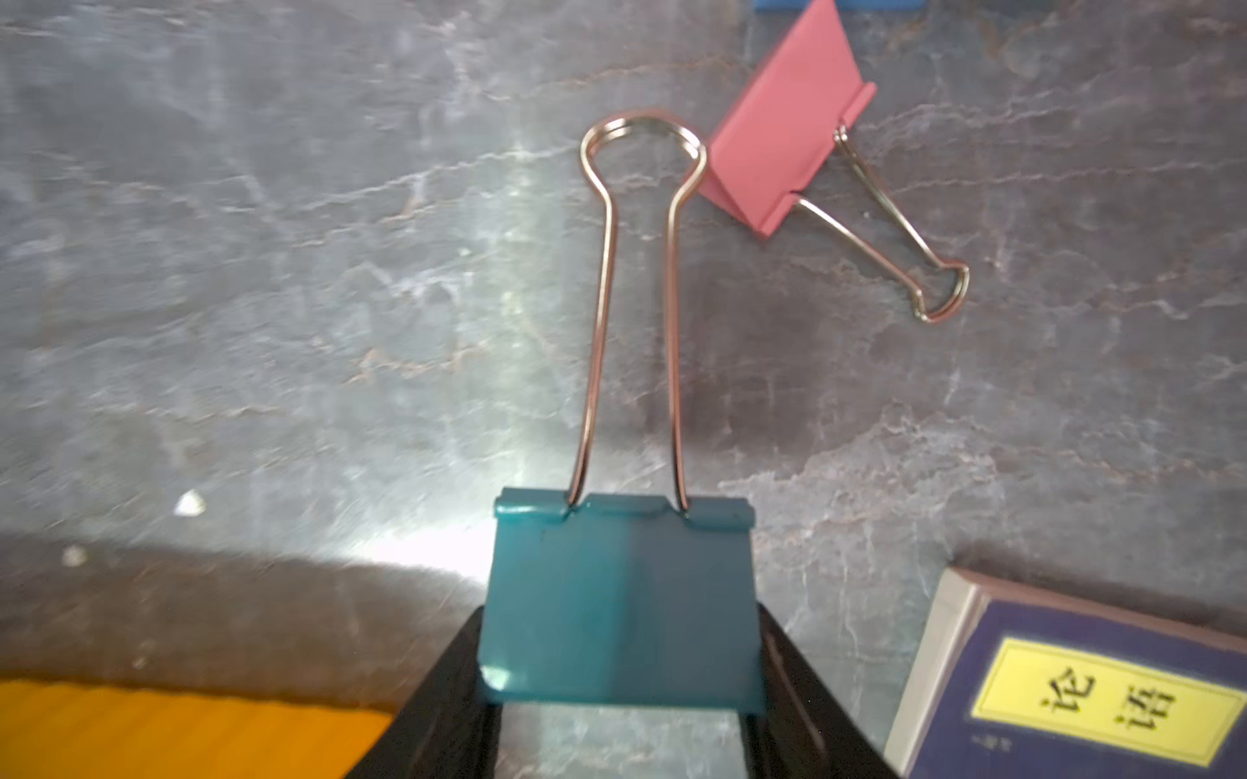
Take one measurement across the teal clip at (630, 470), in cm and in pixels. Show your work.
True span: about 14.8 cm
Endpoints: (620, 704), (646, 111)
Span in the image = sqrt((646 - 620)^2 + (704 - 111)^2) = 594 px
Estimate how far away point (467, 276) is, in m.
0.148
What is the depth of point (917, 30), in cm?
13.7
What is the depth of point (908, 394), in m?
0.152
